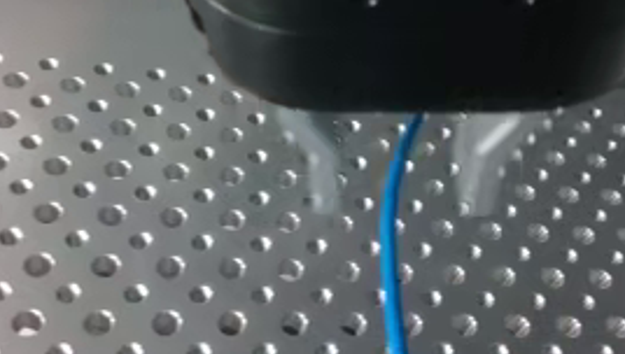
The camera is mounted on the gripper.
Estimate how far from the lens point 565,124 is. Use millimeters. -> 317 millimeters.
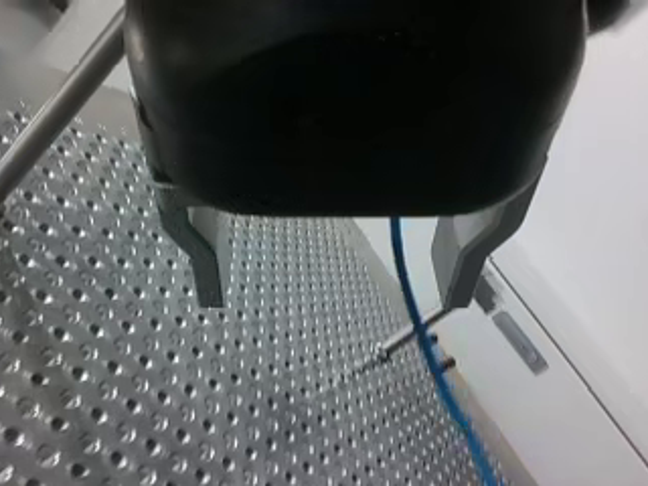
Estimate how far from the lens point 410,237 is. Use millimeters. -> 1138 millimeters.
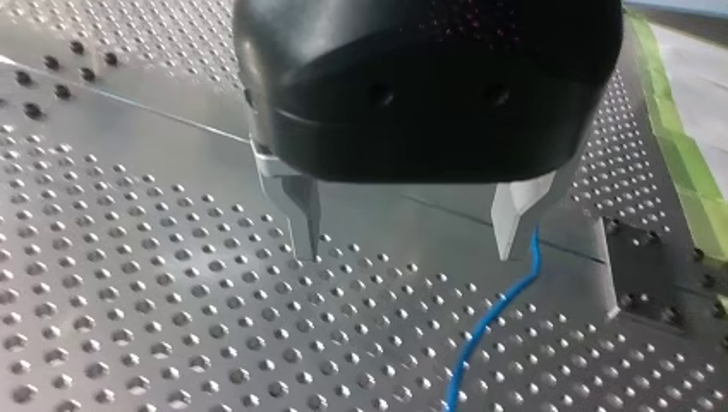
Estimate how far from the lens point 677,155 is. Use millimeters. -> 541 millimeters.
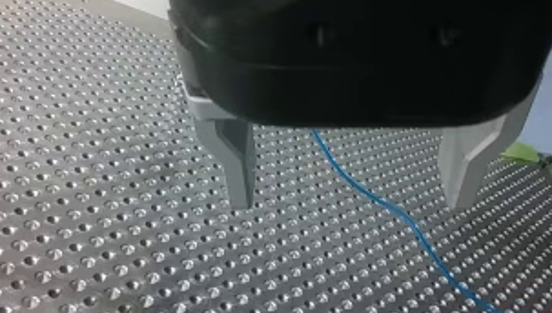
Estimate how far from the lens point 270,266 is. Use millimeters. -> 413 millimeters.
